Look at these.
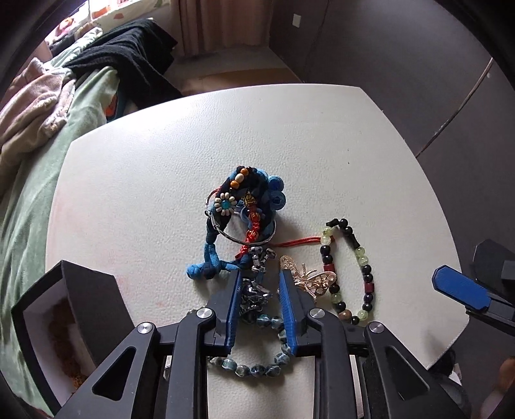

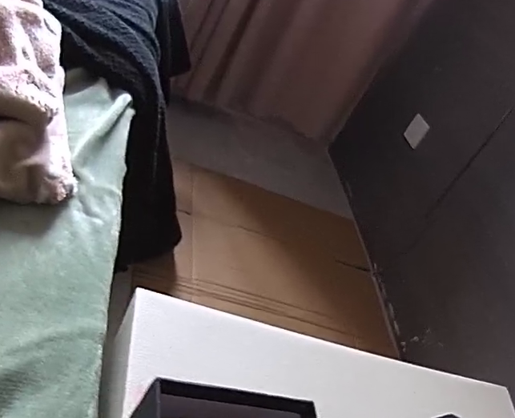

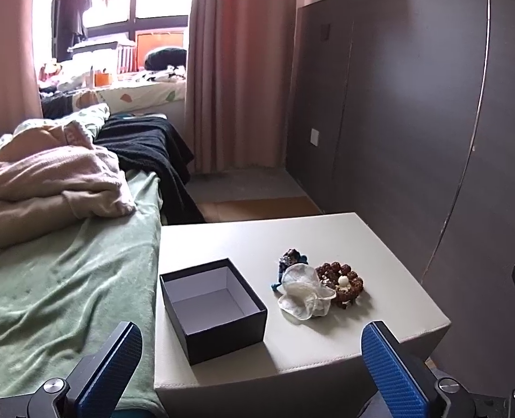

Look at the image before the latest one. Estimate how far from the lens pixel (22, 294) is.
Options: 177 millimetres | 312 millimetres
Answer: 312 millimetres
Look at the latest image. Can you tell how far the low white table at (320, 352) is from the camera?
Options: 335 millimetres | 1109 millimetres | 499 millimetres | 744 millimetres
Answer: 335 millimetres
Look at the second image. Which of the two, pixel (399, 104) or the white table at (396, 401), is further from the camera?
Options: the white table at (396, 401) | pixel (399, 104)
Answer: pixel (399, 104)
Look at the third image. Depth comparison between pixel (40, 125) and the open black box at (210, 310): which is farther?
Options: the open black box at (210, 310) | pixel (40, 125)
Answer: pixel (40, 125)
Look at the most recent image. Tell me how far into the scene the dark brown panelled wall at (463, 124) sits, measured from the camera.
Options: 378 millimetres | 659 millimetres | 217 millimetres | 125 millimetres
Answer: 659 millimetres
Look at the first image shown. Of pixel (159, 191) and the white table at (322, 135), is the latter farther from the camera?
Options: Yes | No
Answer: Yes
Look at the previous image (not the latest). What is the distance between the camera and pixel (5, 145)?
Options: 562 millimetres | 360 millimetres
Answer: 360 millimetres
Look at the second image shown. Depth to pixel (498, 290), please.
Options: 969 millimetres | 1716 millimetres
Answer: 969 millimetres
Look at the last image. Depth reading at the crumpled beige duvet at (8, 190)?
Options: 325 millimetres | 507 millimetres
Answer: 507 millimetres
